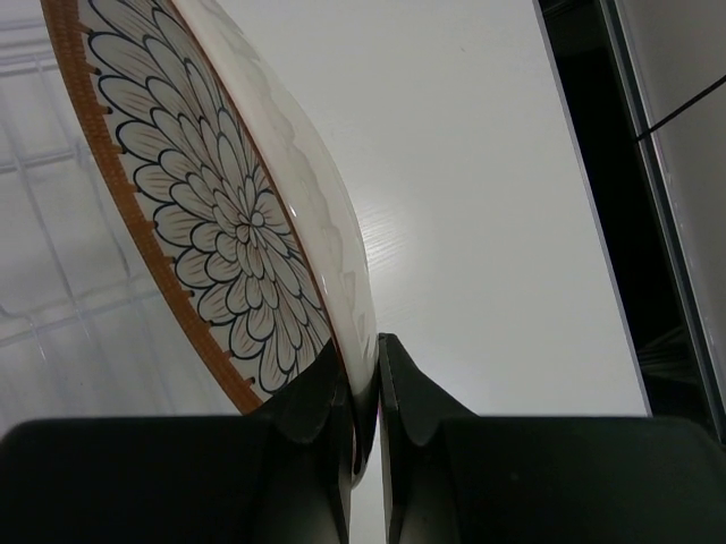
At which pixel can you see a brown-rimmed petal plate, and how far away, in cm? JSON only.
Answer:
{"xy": [216, 215], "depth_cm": 20.7}

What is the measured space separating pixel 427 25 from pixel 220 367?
0.367 meters

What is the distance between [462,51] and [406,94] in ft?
0.262

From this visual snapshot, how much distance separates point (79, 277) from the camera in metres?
0.315

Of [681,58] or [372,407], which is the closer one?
[372,407]

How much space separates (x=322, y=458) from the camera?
6.6cm

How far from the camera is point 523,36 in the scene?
1.507 feet

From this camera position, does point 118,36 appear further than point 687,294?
No

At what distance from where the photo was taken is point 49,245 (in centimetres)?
30.9

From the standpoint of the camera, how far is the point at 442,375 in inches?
16.39

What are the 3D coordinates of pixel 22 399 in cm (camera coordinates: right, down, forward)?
(-23.9, 8.4, 30.2)

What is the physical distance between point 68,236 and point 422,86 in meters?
0.319

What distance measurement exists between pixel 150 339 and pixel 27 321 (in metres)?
0.078

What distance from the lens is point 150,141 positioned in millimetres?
190

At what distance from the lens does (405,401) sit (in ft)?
0.287

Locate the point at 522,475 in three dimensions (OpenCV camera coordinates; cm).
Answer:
(1.1, 1.4, 3.1)

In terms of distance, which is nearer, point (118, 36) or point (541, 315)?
point (118, 36)

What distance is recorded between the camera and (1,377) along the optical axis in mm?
298
